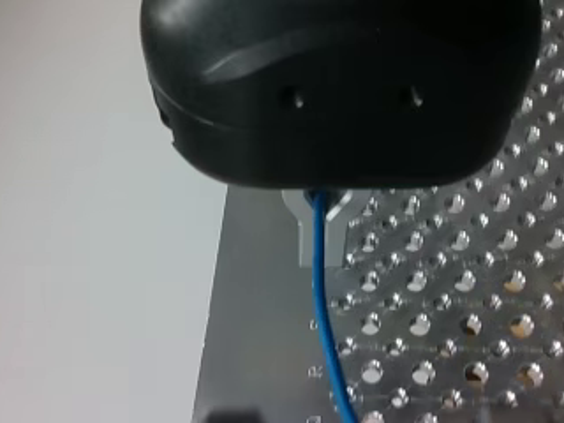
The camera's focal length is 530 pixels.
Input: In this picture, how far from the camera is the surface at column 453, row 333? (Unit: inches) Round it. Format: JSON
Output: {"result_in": 9}
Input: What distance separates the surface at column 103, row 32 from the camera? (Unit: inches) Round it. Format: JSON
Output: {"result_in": 17}
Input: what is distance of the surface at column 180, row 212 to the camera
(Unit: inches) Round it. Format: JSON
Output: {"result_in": 12}
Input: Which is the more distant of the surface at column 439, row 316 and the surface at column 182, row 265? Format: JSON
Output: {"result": "surface at column 182, row 265"}
